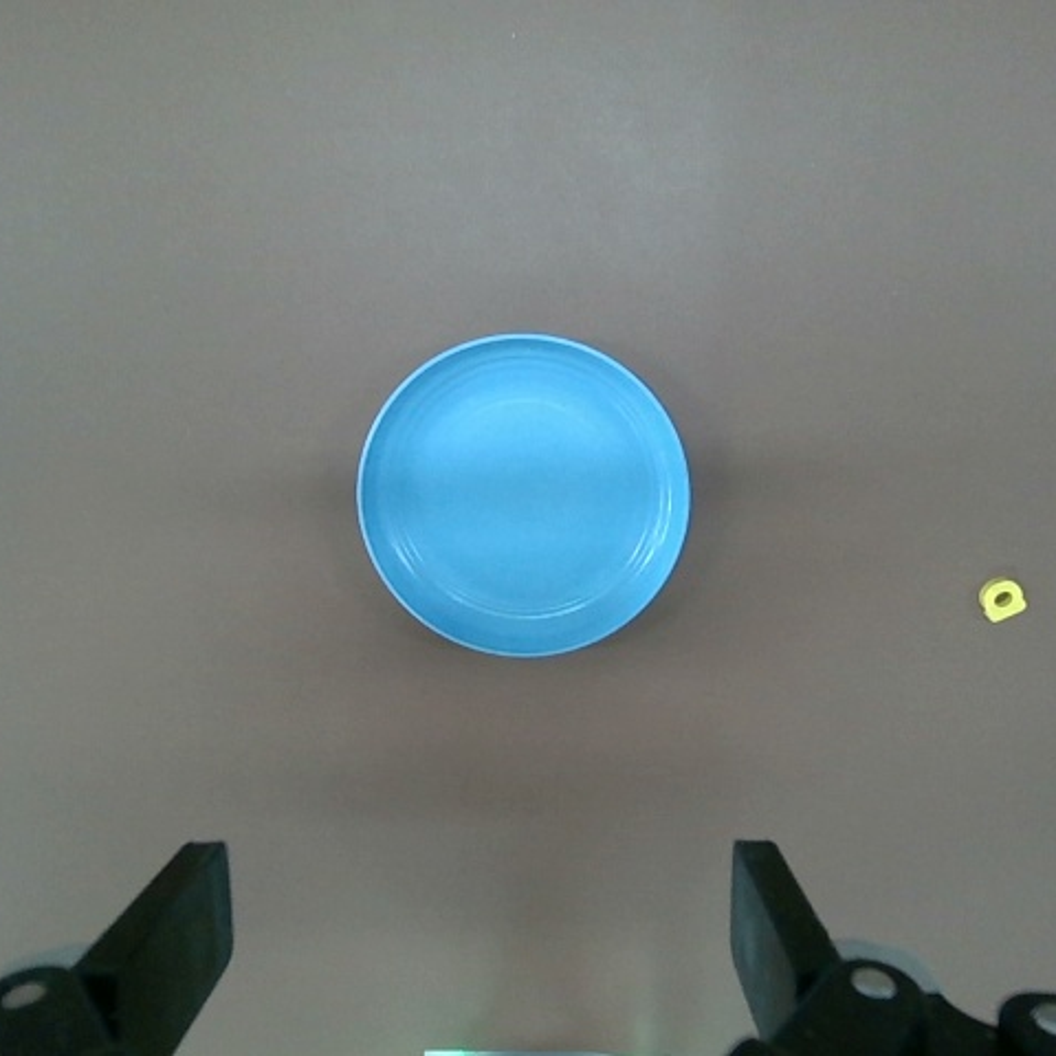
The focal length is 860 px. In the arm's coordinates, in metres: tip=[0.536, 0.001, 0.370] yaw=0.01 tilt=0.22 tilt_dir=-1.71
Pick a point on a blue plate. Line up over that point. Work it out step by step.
Blue plate: pixel (522, 467)
Spot straight below the gripper: (539, 457)
Offset right in the image ≈ -0.010 m
Offset up in the image ≈ -0.006 m
Image right, in the arm's axes = (cos(yaw), sin(yaw)) = (cos(0.01), sin(0.01)) = (1.000, 0.010)
Image up, in the arm's axes = (-sin(yaw), cos(yaw)) = (-0.010, 1.000)
Move = offset right × image right + offset up × image up = -0.010 × (1.000, 0.010) + (-0.006) × (-0.010, 1.000) = (-0.010, -0.006) m
New position = tip + move = (0.536, 0.001) + (-0.010, -0.006) = (0.526, -0.005) m
Length of the move = √((-0.010)² + (-0.006)²) = 0.012 m
Lined up to begin with (within 0.02 m)? 0.012 < 0.02, so yes
